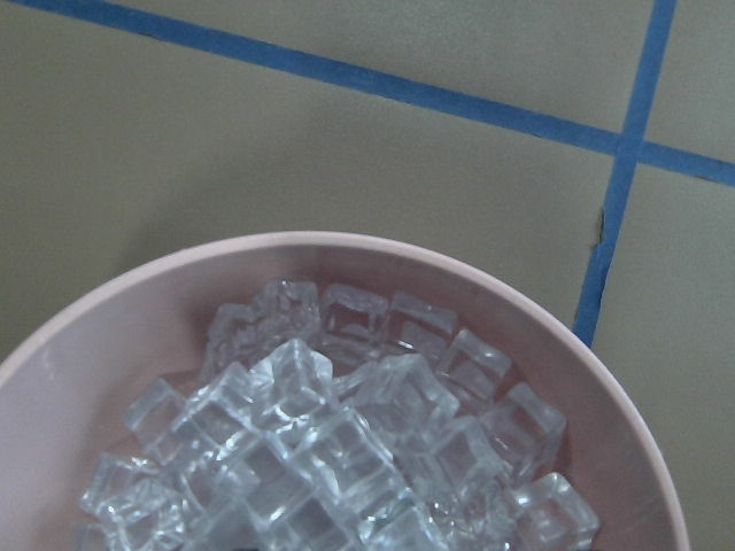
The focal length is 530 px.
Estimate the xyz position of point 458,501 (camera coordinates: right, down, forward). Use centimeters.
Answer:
(2.9, 7.5, 17.4)

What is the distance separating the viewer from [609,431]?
14.8 centimetres

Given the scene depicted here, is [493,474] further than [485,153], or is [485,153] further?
[485,153]

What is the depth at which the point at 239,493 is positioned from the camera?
0.17 meters

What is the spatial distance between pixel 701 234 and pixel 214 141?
0.707ft

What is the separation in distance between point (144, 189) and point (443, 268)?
14.9cm

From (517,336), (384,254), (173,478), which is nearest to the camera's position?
(384,254)

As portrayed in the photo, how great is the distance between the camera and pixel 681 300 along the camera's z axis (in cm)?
23.3

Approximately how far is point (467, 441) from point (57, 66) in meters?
0.22

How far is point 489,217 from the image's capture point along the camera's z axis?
22.9 cm

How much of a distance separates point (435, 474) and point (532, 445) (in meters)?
0.03

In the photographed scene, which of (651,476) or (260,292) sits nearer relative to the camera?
(651,476)

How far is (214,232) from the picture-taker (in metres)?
0.23

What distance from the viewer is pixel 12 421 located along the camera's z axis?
0.468 feet

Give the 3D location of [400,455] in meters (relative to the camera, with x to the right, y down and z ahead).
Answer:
(0.010, 0.059, 0.173)

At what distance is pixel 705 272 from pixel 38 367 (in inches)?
10.02

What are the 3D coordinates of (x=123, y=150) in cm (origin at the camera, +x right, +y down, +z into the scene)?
(-10.3, -5.2, 22.3)

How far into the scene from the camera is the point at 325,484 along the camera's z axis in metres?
0.17

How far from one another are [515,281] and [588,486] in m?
0.09

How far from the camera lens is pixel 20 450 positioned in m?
0.15

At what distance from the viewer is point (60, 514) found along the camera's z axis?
0.588 feet

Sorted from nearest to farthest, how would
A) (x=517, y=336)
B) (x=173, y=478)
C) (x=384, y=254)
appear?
1. (x=384, y=254)
2. (x=517, y=336)
3. (x=173, y=478)
